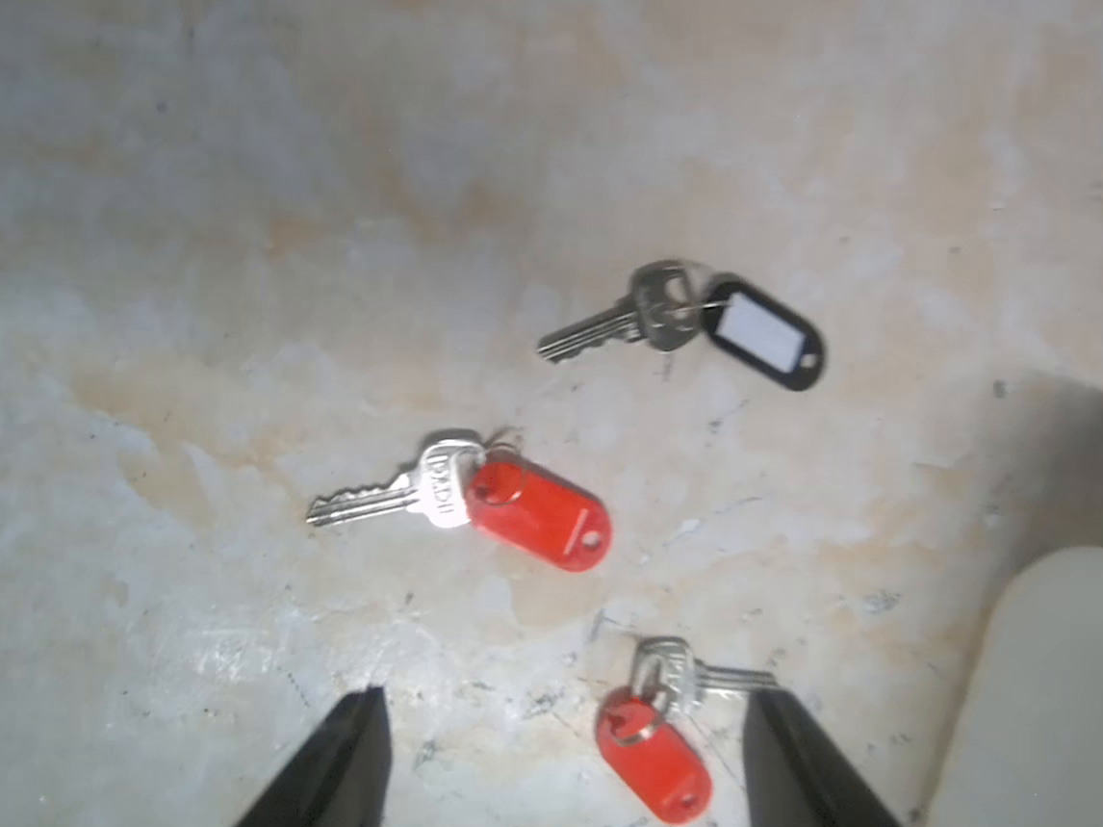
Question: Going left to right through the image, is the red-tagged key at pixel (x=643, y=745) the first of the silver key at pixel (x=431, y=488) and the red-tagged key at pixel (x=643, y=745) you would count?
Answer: No.

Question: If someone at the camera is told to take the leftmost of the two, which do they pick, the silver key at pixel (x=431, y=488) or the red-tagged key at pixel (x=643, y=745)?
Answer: The silver key.

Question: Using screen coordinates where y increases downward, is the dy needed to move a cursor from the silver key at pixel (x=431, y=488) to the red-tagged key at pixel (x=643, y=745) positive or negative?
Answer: Positive.

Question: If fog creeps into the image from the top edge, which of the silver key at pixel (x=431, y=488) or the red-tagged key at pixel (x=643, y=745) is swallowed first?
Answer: The silver key.

